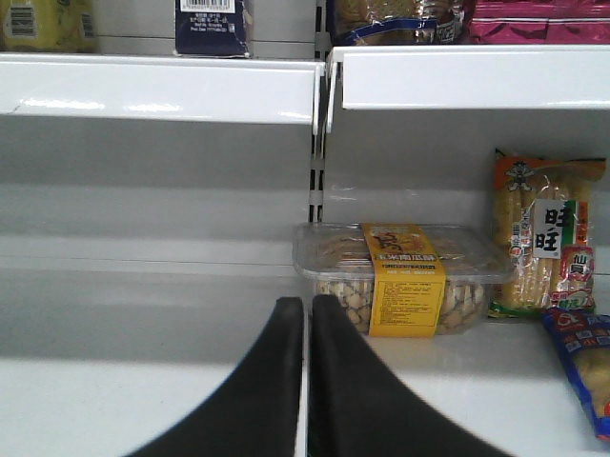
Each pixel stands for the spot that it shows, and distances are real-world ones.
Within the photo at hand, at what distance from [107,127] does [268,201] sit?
0.227m

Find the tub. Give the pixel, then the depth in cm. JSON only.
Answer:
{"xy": [400, 280], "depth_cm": 48.8}

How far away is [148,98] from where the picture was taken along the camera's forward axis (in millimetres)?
251

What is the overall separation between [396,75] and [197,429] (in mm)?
209

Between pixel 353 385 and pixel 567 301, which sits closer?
pixel 353 385

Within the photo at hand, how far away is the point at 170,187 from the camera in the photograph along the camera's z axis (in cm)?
63.6

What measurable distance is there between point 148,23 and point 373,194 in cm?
35.1

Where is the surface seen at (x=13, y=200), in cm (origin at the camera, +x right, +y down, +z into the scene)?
(-39.8, -2.3, 64.9)

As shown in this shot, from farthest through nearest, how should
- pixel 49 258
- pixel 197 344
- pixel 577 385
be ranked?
pixel 49 258, pixel 197 344, pixel 577 385

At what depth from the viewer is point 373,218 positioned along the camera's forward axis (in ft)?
2.115

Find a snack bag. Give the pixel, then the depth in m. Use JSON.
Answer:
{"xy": [545, 239], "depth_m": 0.562}

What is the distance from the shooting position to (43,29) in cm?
45.2

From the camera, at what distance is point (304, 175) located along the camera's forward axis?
2.058 feet

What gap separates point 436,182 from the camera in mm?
626

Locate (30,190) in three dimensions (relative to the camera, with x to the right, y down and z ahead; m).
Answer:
(-0.373, -0.035, 0.644)

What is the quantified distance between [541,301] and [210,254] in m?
0.428

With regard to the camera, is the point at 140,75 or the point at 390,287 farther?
the point at 390,287

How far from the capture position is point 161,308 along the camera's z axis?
58.7 cm

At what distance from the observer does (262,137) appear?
2.002 feet
